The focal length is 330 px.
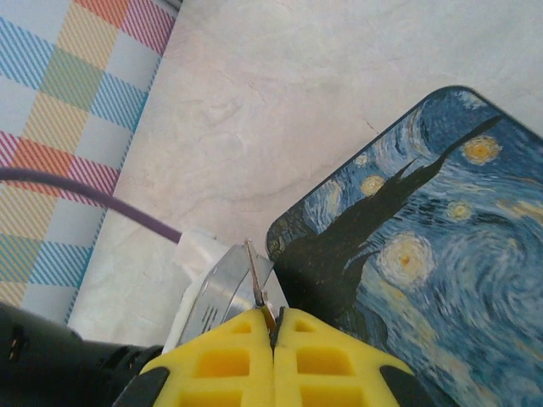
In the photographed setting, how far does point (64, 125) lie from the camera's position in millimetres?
622

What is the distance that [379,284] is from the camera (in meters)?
0.155

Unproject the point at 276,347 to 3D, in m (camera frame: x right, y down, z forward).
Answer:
(0.002, 0.030, 0.071)

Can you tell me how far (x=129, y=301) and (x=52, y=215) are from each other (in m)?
0.293

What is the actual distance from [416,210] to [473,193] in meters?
0.023

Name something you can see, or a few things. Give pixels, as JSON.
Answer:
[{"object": "key", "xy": [254, 273]}]

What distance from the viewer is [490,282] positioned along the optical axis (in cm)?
12.5

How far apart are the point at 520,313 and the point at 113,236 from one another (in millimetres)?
599

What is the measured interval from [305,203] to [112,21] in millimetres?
651

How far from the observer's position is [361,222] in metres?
0.160

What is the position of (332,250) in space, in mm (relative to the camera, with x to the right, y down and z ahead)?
(34, 24, 177)

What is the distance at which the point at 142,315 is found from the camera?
1.471 feet

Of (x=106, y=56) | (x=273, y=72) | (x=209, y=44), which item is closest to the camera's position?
(x=273, y=72)

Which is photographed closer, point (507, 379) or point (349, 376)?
point (349, 376)

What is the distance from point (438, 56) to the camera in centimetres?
24.5

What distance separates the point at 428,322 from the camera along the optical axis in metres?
0.136

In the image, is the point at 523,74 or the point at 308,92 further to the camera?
the point at 308,92

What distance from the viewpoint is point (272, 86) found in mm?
375
